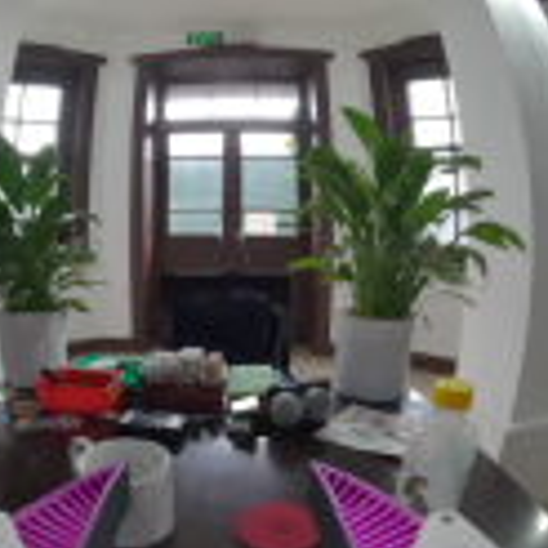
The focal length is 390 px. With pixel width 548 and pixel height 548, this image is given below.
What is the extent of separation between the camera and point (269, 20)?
324.8 cm

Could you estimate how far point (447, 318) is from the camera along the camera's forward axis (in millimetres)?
3159

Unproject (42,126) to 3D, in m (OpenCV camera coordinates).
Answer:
(-2.162, -1.507, 3.107)

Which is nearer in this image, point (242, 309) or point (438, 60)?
point (242, 309)

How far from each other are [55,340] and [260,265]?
320.2 cm

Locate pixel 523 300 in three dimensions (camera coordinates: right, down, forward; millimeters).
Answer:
(826, 60, 1077)

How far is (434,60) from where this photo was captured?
3061 millimetres

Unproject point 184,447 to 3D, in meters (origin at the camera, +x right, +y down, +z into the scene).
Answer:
(-0.119, 0.240, 0.493)

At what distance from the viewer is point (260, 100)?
3757 mm

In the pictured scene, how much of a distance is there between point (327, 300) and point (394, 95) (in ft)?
7.032

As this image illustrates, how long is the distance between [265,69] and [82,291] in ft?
9.363

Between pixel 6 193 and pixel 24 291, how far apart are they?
0.679ft

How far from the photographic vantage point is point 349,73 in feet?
11.225

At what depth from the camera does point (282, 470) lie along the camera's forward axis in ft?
1.480

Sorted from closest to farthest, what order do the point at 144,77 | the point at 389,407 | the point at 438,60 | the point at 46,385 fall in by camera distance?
the point at 46,385 → the point at 389,407 → the point at 438,60 → the point at 144,77

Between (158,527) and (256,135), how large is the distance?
385.8cm

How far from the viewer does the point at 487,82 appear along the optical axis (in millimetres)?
1140

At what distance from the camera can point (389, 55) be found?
3.136 meters

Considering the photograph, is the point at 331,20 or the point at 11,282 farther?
the point at 331,20

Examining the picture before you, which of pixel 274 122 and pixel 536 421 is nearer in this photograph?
pixel 536 421

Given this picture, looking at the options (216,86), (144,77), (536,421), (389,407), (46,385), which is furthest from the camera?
(216,86)

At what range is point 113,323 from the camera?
3464 millimetres

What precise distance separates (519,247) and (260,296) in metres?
0.731
